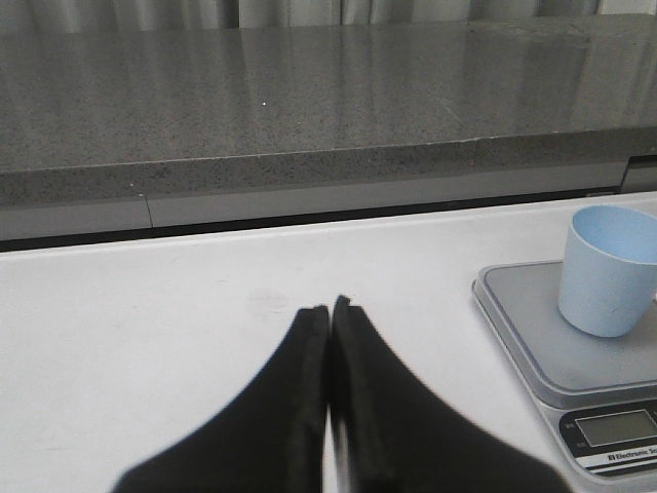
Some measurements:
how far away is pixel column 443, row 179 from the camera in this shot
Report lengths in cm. About 61.0 centimetres.
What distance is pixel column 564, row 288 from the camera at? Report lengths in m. Somewhere near 0.403 metres.
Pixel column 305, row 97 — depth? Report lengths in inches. Pixel column 305, row 97 sits about 27.3 inches away.
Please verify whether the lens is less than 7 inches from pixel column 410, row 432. Yes.
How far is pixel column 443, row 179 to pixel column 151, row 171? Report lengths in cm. It comes to 33.5 centimetres.
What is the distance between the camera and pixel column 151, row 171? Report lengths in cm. Approximately 53.0 centimetres.
